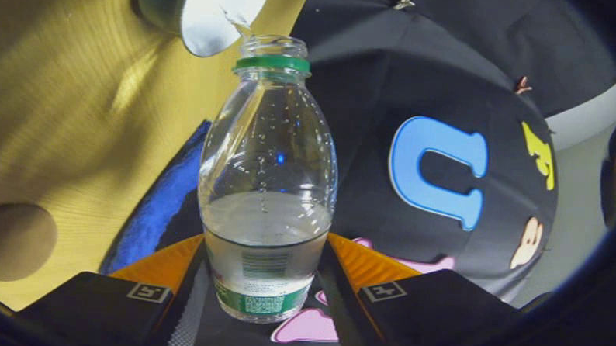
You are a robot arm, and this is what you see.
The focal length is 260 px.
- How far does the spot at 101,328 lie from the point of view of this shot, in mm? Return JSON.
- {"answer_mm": 40}
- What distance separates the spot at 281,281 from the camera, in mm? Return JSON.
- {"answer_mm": 112}
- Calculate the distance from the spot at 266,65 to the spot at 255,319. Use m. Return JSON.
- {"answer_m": 0.148}
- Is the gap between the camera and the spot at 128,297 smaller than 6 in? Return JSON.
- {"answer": true}
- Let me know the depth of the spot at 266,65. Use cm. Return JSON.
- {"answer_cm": 9.3}
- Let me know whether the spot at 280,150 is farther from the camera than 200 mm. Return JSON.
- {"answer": false}
